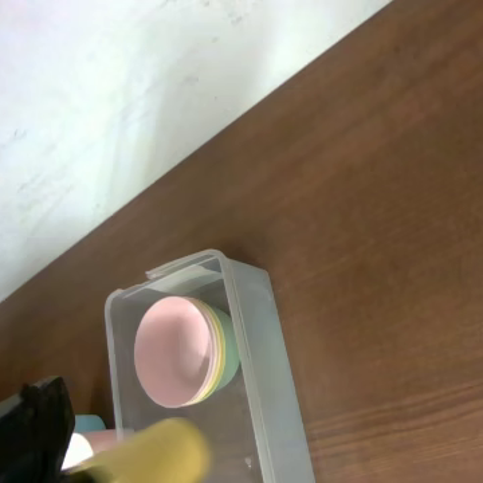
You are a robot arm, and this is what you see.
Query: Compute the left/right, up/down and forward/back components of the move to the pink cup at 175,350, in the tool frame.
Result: The gripper should go 12.3 cm left, 25.2 cm down and 32.8 cm forward.
